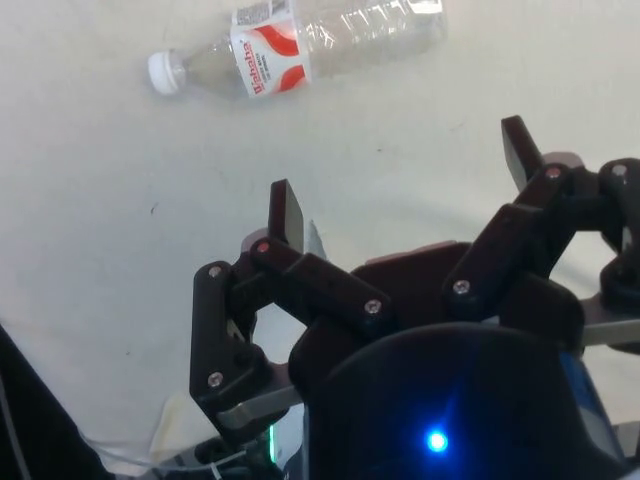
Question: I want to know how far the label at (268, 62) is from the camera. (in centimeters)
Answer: around 44.6cm

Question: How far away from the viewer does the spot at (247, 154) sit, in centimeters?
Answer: around 56.4cm

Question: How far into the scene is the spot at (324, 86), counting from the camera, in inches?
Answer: around 20.7in

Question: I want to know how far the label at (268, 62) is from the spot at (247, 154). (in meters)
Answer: around 0.130m

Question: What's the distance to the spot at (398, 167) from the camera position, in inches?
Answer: around 22.7in

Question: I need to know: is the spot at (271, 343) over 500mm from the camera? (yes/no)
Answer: yes

